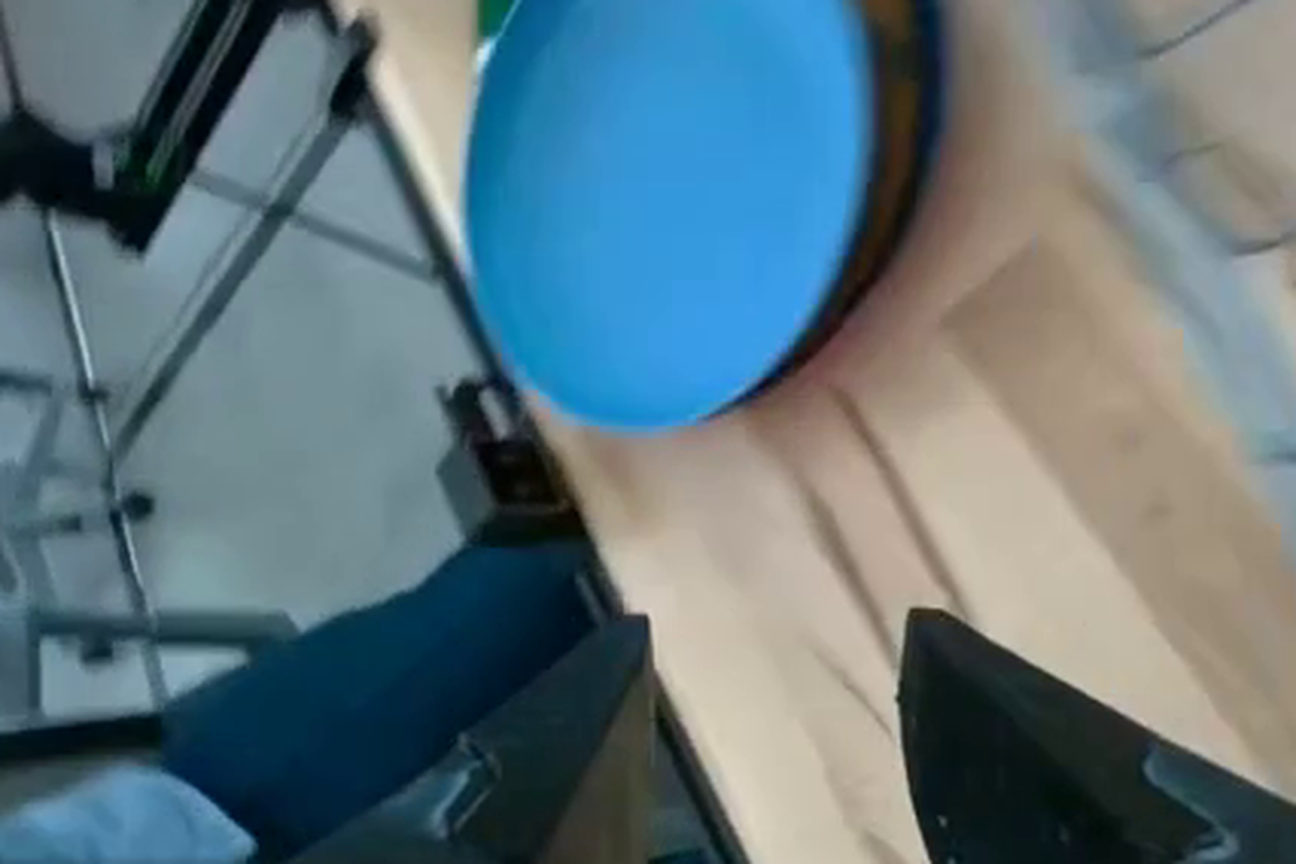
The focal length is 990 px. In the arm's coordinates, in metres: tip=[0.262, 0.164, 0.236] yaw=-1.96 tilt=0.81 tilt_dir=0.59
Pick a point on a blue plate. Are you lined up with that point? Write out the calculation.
Blue plate: pixel (673, 117)
Where the gripper would land if it went straight down: (1267, 580)
Offset right in the picture ≈ -0.186 m
Offset up in the picture ≈ 0.175 m
Picture right, in the arm's axes = (cos(yaw), sin(yaw)) = (cos(-1.96), sin(-1.96)) = (-0.379, -0.925)
Picture up, in the arm's axes = (-sin(yaw), cos(yaw)) = (0.925, -0.379)
Move = offset right × picture right + offset up × picture up = -0.186 × (-0.379, -0.925) + 0.175 × (0.925, -0.379) = (0.232, 0.106) m
Goal = tip + move = (0.262, 0.164) + (0.232, 0.106) = (0.494, 0.270) m
Distance to move = √(0.232² + 0.106²) = 0.255 m
Lined up (within 0.02 m)? 0.255 ≥ 0.02, so no
